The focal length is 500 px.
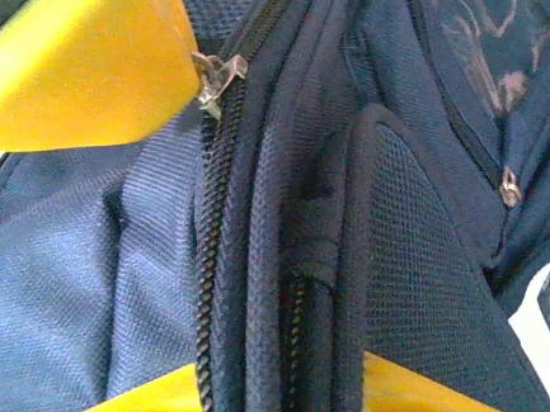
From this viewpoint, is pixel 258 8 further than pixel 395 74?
No

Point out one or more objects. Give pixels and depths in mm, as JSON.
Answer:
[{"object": "dark zipper track", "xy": [208, 260], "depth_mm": 75}]

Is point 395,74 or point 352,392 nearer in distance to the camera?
point 352,392

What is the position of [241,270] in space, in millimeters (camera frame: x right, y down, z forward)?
(-5, 10, 75)

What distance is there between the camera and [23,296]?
0.115 metres

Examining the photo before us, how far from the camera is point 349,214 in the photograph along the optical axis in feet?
0.294

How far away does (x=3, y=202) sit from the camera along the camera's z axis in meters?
0.131

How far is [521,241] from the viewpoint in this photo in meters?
0.219

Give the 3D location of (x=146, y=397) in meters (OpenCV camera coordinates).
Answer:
(-0.018, 0.027, 0.072)

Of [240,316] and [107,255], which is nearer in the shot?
[240,316]

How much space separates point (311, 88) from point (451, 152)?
0.089 m

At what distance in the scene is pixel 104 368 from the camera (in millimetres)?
108

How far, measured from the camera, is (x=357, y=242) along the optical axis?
0.086 m

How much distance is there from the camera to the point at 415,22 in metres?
0.166

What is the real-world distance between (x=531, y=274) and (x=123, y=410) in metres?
0.197

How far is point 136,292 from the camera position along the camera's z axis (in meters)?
0.106

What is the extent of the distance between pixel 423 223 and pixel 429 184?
0.011 metres
